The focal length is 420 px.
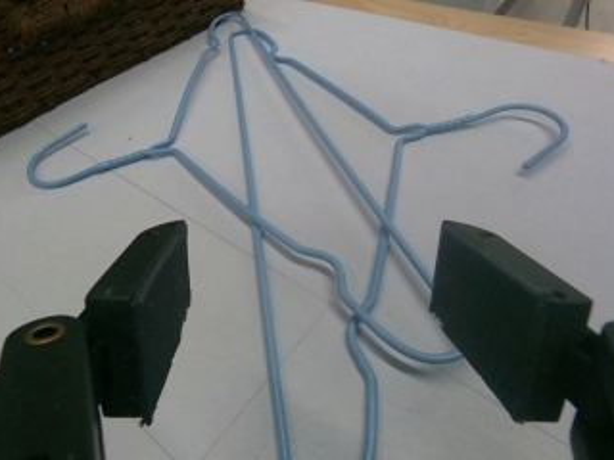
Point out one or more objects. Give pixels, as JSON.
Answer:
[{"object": "crossed wires", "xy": [329, 259]}]

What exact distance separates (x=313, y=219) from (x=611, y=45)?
0.341m

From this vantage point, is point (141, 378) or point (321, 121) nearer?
point (141, 378)

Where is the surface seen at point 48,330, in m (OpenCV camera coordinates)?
(-0.042, 0.016, 0.064)

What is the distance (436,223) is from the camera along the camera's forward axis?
23.0cm

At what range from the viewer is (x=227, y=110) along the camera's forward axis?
314mm

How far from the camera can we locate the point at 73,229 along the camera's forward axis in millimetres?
237

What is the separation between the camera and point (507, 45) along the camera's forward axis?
1.176 feet

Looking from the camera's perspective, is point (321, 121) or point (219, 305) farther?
point (321, 121)

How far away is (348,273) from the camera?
0.211m

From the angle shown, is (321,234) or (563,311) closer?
(563,311)

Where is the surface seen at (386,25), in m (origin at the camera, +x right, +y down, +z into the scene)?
(0.074, -0.191, 0.395)

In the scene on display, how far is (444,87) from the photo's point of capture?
12.59 inches

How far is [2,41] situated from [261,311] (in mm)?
271

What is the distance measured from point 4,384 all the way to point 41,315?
174 mm

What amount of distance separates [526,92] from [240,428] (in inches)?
11.59

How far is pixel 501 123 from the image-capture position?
28.7cm

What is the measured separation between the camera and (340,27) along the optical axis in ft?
1.302
